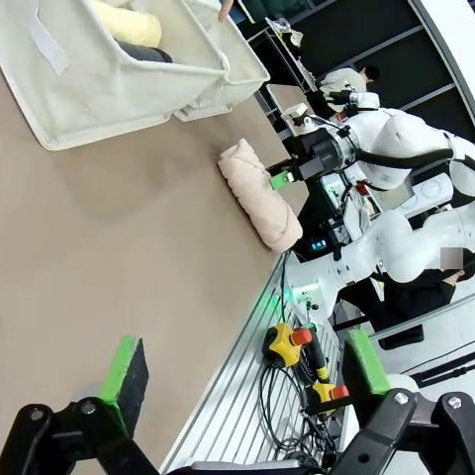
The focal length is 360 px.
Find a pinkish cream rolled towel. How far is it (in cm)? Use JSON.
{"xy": [260, 193], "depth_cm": 62.6}
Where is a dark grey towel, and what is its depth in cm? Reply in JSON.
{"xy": [148, 51], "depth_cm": 44.0}
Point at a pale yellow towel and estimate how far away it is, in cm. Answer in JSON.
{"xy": [127, 20], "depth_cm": 43.3}
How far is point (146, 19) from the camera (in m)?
0.475
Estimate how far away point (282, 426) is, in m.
0.725
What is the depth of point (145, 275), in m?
0.387
